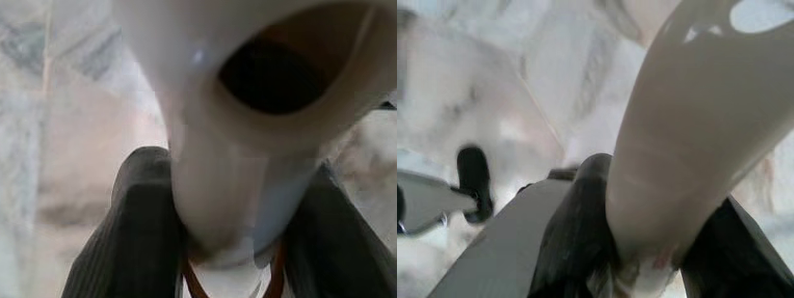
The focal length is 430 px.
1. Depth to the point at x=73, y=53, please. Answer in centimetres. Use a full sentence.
The distance from the camera to the point at x=73, y=53 comes out to 64.2 cm.
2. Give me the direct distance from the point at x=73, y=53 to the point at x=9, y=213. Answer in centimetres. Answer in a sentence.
As the crow flies, the point at x=73, y=53 to the point at x=9, y=213 is 33.2 cm.
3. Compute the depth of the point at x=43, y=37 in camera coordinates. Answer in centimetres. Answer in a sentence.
Along the camera's viewing axis, the point at x=43, y=37 is 64.2 cm out.
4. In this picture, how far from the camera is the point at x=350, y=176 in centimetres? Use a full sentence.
The distance from the camera to the point at x=350, y=176 comes out to 67.5 cm.
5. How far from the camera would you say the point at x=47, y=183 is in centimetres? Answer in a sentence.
The z-distance from the camera to the point at x=47, y=183 is 72.8 cm.
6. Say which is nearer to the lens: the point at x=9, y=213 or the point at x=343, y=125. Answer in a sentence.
Between the point at x=9, y=213 and the point at x=343, y=125, the lens is nearest to the point at x=343, y=125.
